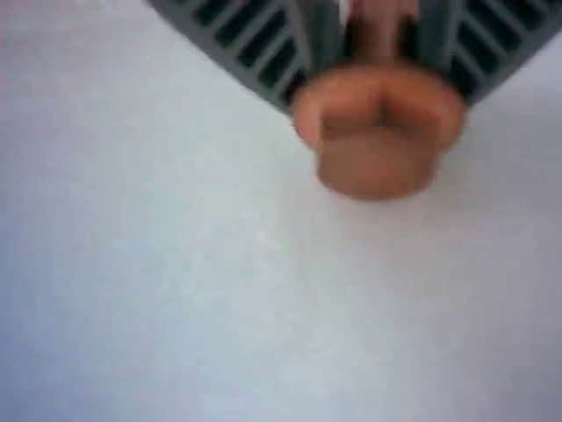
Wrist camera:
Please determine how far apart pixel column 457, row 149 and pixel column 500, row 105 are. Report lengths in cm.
That's roughly 2.1 centimetres.
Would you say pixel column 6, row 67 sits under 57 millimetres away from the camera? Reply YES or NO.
NO.
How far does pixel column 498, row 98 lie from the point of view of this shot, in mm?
Depth: 143 millimetres.
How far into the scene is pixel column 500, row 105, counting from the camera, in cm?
Somewhere near 14.4 centimetres.
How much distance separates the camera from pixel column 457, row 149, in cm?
Its depth is about 15.2 centimetres.
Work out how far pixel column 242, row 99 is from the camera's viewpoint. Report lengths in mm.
It's about 140 millimetres away.
